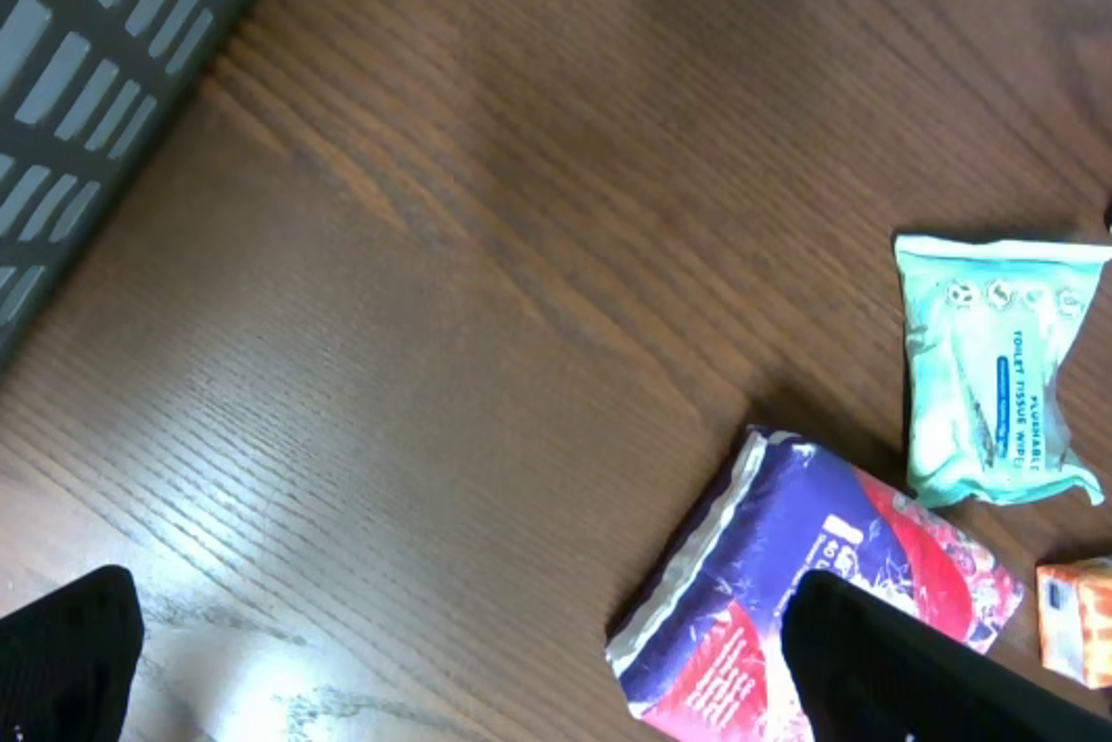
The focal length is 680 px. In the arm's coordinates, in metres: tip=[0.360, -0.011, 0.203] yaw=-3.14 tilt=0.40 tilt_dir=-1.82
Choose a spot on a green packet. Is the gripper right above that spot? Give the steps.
Green packet: pixel (1000, 295)
Going straight down, the gripper lands at: (405, 409)
Offset right in the picture ≈ 0.265 m
Offset up in the picture ≈ 0.055 m
Picture right, in the arm's axes = (cos(yaw), sin(yaw)) = (cos(-3.14), sin(-3.14)) = (-1.000, -0.002)
Picture up, in the arm's axes = (-sin(yaw), cos(yaw)) = (0.002, -1.000)
Move = offset right × picture right + offset up × picture up = 0.265 × (-1.000, -0.002) + 0.055 × (0.002, -1.000) = (-0.265, -0.056) m
New position = tip + move = (0.360, -0.011) + (-0.265, -0.056) = (0.095, -0.067) m
Length of the move = √((-0.265)² + (-0.056)²) = 0.271 m
Lined up (within 0.02 m)? 0.271 ≥ 0.02, so no
